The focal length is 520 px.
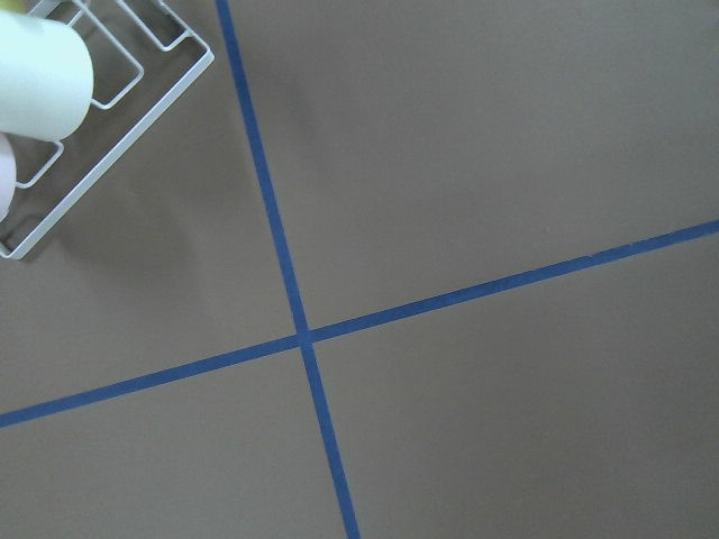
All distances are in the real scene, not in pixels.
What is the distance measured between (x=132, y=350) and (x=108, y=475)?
95 millimetres

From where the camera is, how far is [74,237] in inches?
15.97

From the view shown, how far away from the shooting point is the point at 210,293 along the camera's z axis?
0.40 m

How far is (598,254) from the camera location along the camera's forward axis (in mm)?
406

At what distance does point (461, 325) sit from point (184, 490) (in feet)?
0.80

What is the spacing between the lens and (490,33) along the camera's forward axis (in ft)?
1.36

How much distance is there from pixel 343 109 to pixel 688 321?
31.5 cm

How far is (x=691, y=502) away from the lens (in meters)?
0.40

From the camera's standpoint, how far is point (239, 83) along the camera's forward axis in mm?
413

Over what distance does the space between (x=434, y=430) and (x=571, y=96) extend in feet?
0.93

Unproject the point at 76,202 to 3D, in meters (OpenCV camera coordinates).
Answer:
(-0.221, -0.055, 0.407)

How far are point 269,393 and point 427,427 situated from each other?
12.3 cm

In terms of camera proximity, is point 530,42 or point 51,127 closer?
point 51,127

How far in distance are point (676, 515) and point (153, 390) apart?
1.345 ft

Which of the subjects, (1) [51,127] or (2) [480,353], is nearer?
(1) [51,127]

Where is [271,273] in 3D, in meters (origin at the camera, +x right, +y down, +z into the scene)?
(-0.069, 0.001, 0.405)

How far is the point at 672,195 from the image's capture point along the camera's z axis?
0.41m

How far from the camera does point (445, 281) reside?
40.5 cm

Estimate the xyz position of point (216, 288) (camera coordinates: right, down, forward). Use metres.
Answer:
(-0.111, 0.012, 0.404)

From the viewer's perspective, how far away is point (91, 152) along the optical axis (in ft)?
1.34
